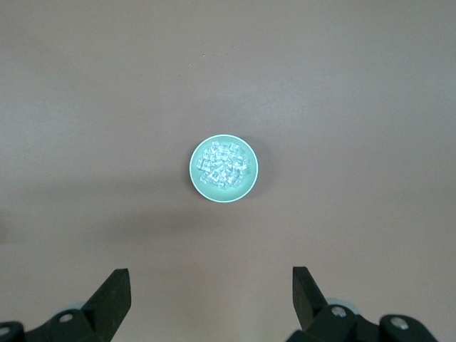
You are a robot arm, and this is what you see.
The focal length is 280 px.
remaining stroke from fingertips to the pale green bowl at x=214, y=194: 40.8 centimeters
